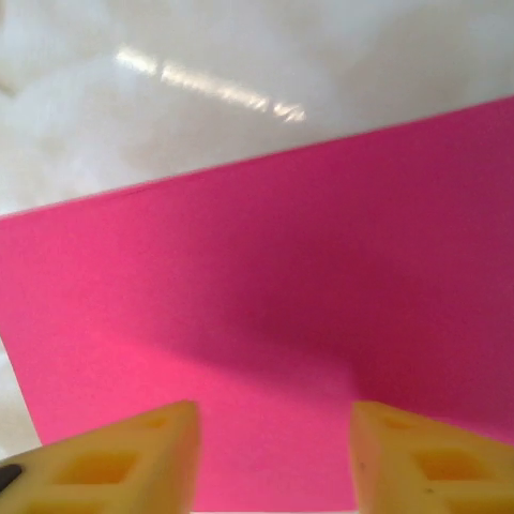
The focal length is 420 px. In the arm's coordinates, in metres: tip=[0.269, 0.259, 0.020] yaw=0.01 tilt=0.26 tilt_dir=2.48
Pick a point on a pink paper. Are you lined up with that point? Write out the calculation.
Pink paper: at (421, 267)
Going straight down, the gripper lands at: (287, 384)
Gap right in the image ~ 0.029 m
Gap up in the image ~ 0.034 m
Image right, in the arm's axes = (cos(yaw), sin(yaw)) = (cos(0.01), sin(0.01)) = (1.000, 0.010)
Image up, in the arm's axes = (-sin(yaw), cos(yaw)) = (-0.010, 1.000)
Move = gap right * image right + gap up * image up = 0.029 * (1.000, 0.010) + 0.034 * (-0.010, 1.000) = (0.029, 0.034) m
Goal = tip + move = (0.269, 0.259) + (0.029, 0.034) = (0.298, 0.293) m
Length of the move = sqrt(0.029**2 + 0.034**2) = 0.045 m
Lined up (within 0.02 m)? 0.045 >= 0.02, so no
